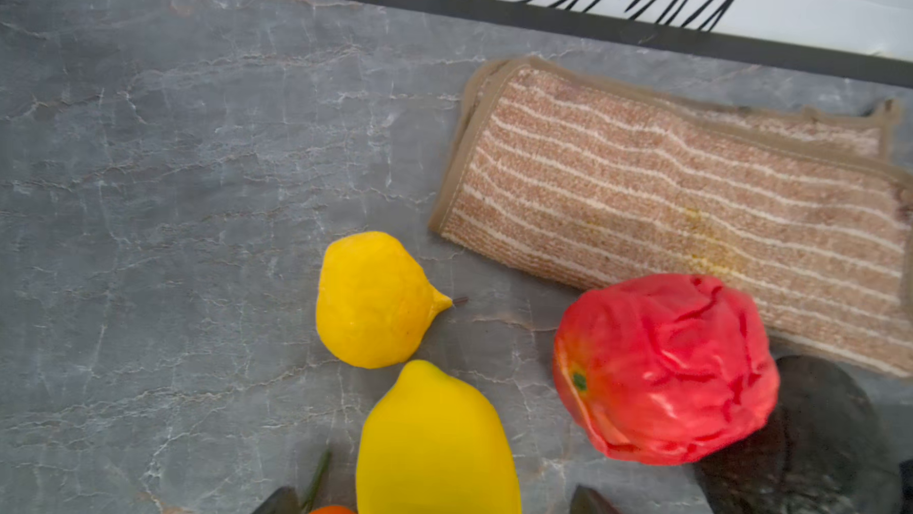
Question: With x increasing toward the image's left edge, which of the dark avocado near column 804, row 486 or the yellow lemon near column 380, row 304 has the larger x?
A. the dark avocado
B. the yellow lemon
Answer: B

Question: Which side of the dark avocado near column 804, row 486 needs a block so the yellow lemon near column 380, row 304 can't slide sideways into it, right or left, from the camera's view?
A. right
B. left
Answer: B

